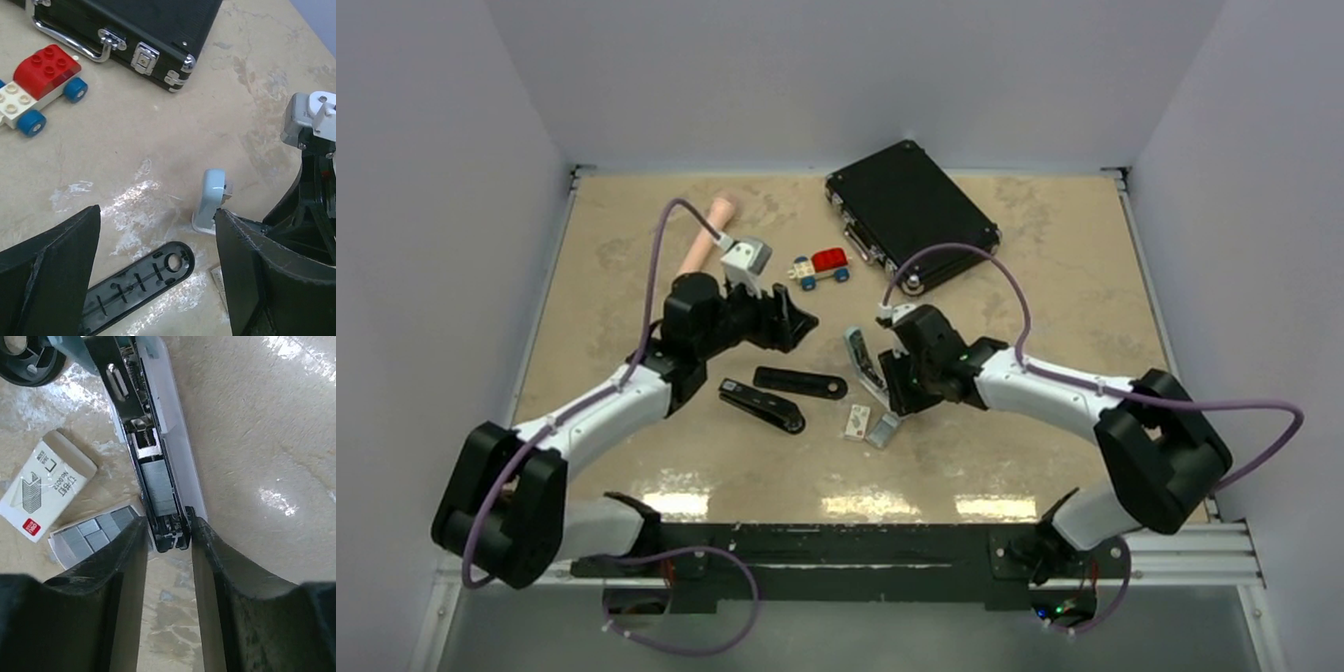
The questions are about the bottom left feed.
Side to side, the width of the box @ x=46, y=485 is about 2.9 cm.
The maximum extent of the box @ x=46, y=485 is roughly 5.6 cm.
The distance between the lens and the box @ x=46, y=485 is 15.8 cm.
